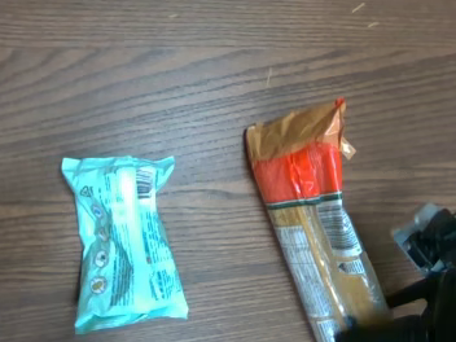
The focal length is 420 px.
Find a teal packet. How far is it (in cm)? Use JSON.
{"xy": [131, 283], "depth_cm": 30.5}
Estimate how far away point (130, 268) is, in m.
0.307
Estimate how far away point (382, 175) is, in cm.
40.9
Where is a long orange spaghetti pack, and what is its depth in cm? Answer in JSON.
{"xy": [298, 144], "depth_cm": 32.5}
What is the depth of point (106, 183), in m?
0.314
